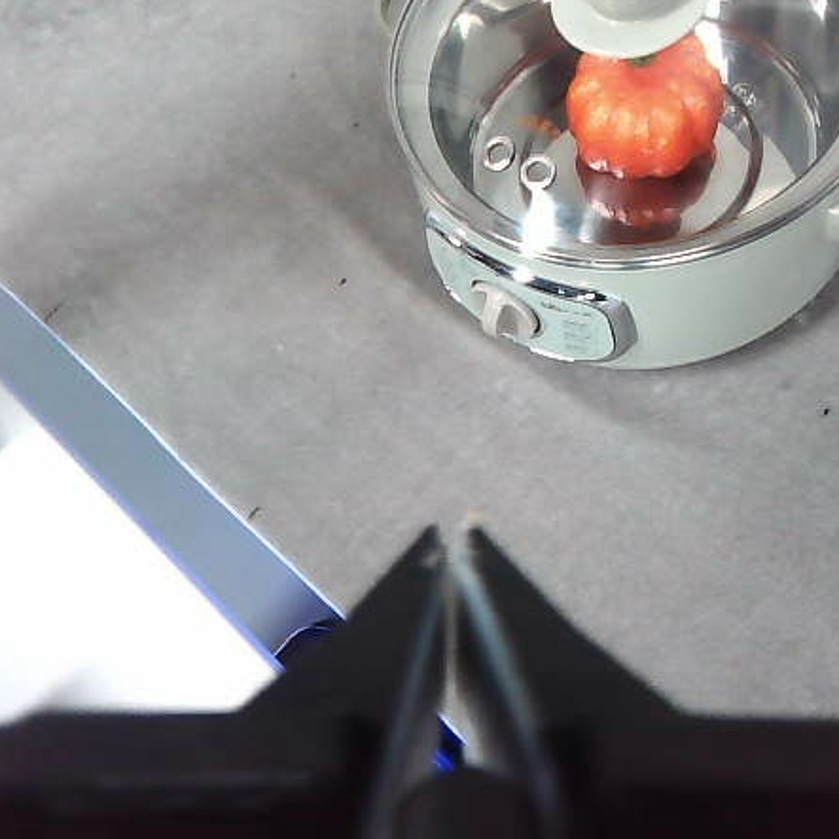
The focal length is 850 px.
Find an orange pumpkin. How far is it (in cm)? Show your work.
Location: (646, 114)
Edges: (571, 127), (722, 97)
Size in the image = sqrt((722 - 571)**2 + (127 - 97)**2) = 154 px
Real size ~ 7.8 cm
Distance = focal length * real size / size in the image = 850 * 7.8 / 154 = 43.1 cm
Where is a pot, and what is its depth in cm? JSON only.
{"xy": [612, 271], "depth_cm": 37.3}
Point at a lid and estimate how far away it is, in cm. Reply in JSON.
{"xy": [798, 16], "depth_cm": 44.3}
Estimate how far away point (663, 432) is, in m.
0.475
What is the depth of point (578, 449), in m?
0.483
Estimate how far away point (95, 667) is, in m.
0.489
